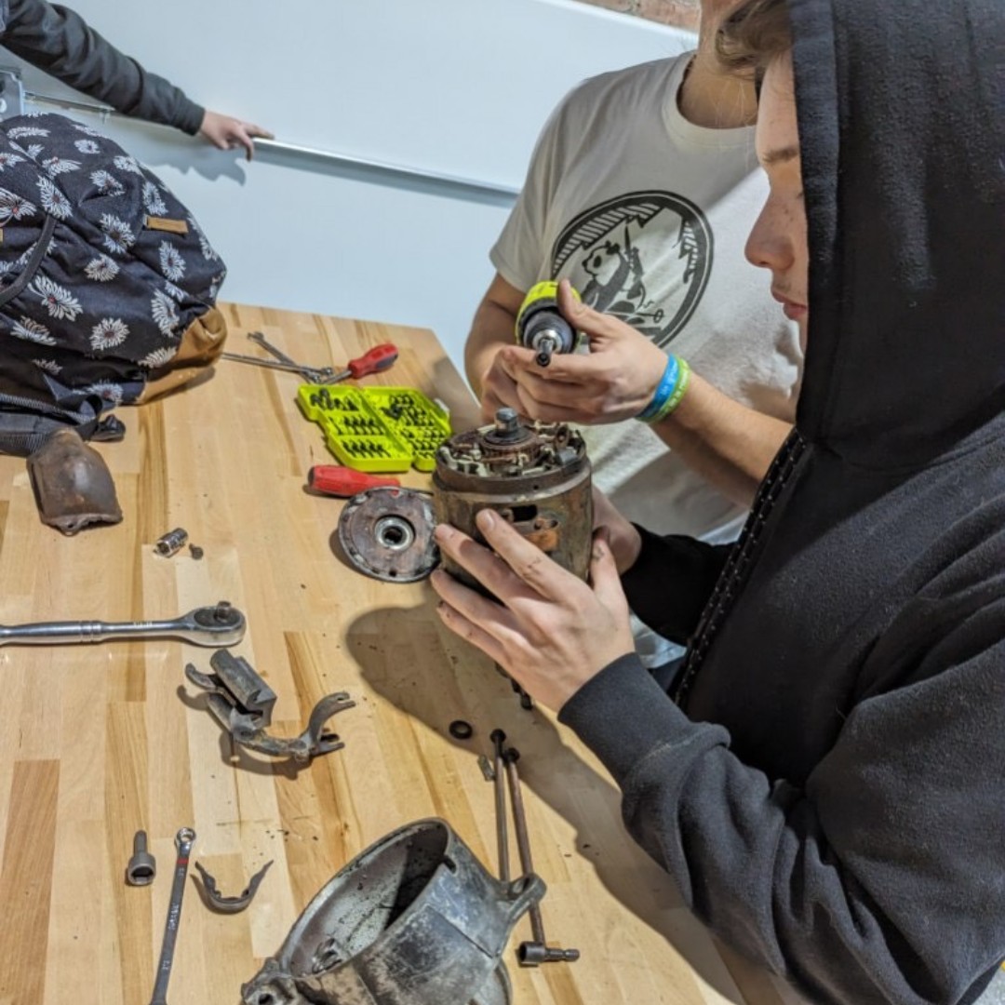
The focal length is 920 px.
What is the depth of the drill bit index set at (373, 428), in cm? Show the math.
Endpoints: (303, 415), (450, 422)
True size ~ 25.5 cm
Size in pixels = sqrt((450 - 303)**2 + (422 - 415)**2) = 147 px
Depth = focal length * true size / size in pixels = 920 * 25.5 / 147 = 159.6 cm
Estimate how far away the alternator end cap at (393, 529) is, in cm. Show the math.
Endpoints: (336, 535), (433, 535)
True size ~ 13.6 cm
Size in pixels = 433 - 336 = 97 px
Depth = focal length * true size / size in pixels = 920 * 13.6 / 97 = 129.0 cm
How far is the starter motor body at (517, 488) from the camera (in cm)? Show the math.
Endpoints: (439, 447), (588, 579)
True size ~ 19.5 cm
Size in pixels = sqrt((588 - 439)**2 + (579 - 447)**2) = 199 px
Depth = focal length * true size / size in pixels = 920 * 19.5 / 199 = 90.2 cm
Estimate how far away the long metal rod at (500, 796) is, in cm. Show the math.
Endpoints: (497, 729), (503, 882)
True size ~ 15.8 cm
Size in pixels = sqrt((503 - 497)**2 + (882 - 729)**2) = 153 px
Depth = focal length * true size / size in pixels = 920 * 15.8 / 153 = 95.0 cm
